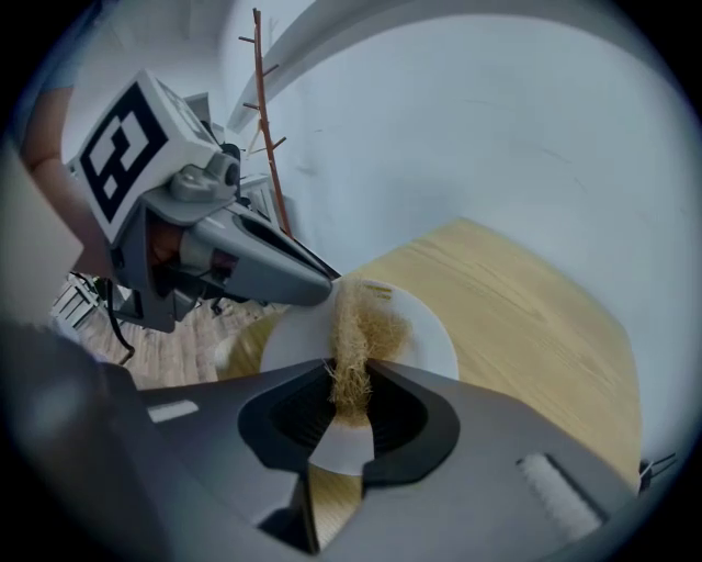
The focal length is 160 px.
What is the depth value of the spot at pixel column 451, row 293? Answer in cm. 20.1 centimetres
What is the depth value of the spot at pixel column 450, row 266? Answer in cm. 24.0 centimetres
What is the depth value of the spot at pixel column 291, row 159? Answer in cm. 91.2 centimetres
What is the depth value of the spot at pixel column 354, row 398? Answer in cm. 8.3 centimetres
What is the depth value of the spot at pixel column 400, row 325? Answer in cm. 12.6 centimetres
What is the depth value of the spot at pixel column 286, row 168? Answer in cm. 100.5 centimetres
